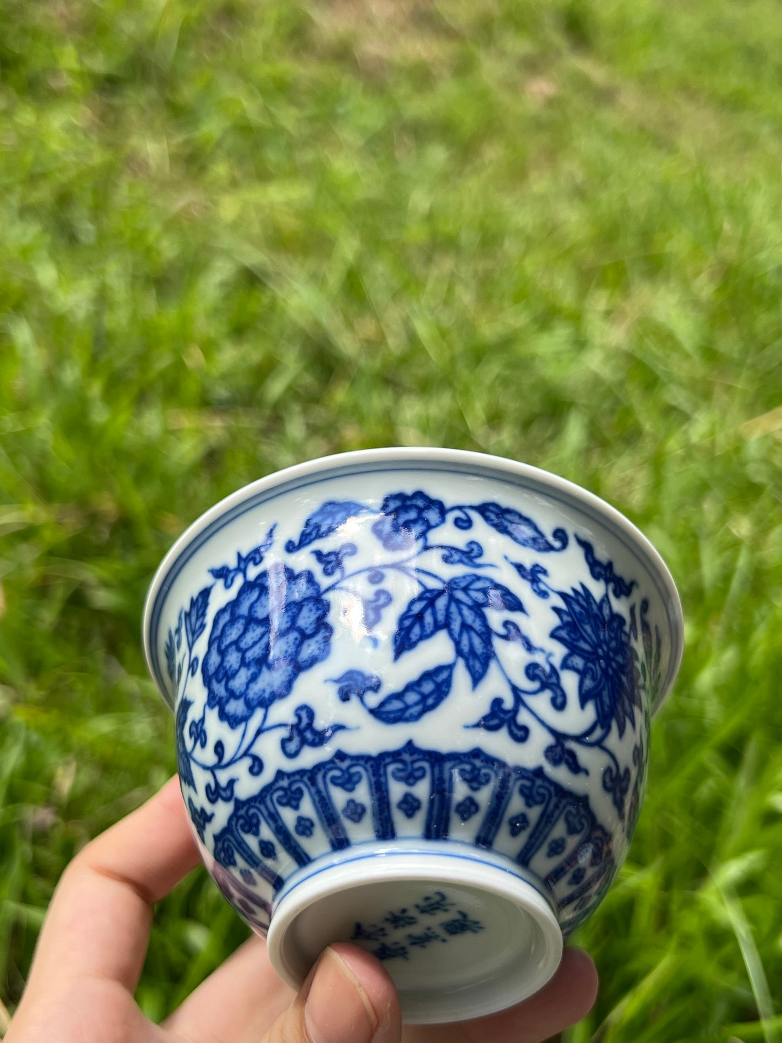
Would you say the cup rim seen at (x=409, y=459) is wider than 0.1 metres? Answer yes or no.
no
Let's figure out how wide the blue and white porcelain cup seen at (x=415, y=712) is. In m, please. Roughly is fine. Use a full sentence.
The blue and white porcelain cup seen at (x=415, y=712) is roughly 0.09 metres across.
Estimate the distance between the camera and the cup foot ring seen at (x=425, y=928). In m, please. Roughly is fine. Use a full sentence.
The camera sees the cup foot ring seen at (x=425, y=928) at a depth of 0.22 metres.
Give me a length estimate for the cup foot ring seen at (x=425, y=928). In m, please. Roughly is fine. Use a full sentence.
The physical length of the cup foot ring seen at (x=425, y=928) comes to roughly 0.05 metres.
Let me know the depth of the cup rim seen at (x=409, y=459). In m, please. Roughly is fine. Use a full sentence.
The cup rim seen at (x=409, y=459) lies at roughly 0.21 metres from the camera.
